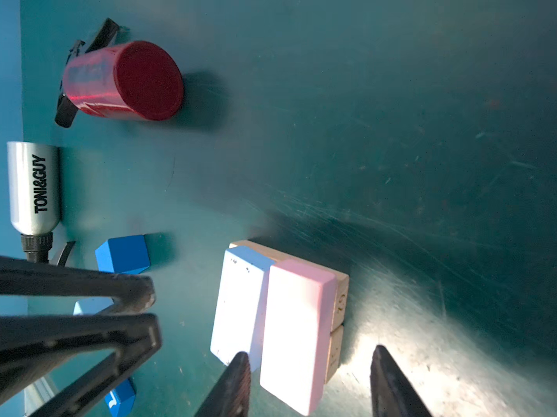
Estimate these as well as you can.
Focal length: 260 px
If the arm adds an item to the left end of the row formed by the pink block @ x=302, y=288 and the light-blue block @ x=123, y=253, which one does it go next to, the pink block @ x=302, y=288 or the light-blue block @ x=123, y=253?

The light-blue block.

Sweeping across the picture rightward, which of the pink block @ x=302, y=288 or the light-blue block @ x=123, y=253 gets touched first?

The light-blue block.

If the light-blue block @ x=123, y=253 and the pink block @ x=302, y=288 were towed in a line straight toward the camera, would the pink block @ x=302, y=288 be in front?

Yes.

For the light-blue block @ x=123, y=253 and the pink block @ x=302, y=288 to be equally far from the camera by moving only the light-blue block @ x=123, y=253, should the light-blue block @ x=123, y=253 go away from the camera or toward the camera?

Toward the camera.

